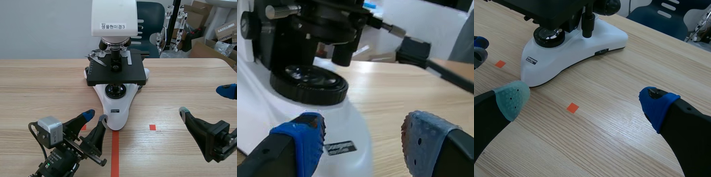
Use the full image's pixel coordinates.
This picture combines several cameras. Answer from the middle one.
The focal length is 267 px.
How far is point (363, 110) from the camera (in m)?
0.398
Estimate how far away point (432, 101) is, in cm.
51.4
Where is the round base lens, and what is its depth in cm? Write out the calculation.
Pixel: (311, 81)
Endpoints: (269, 80), (348, 88)
Size in pixels = sqrt((348 - 269)^2 + (88 - 80)^2) = 79 px
Actual size: about 6.1 cm
Distance = focal length * actual size / size in pixels = 267 * 6.1 / 79 = 20.6 cm
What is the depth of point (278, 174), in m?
0.101
